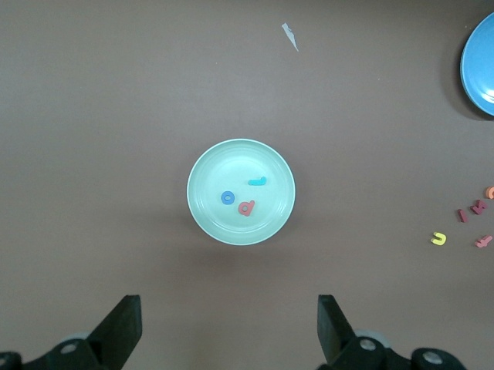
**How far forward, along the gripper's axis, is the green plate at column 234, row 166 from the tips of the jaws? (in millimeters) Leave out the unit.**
406

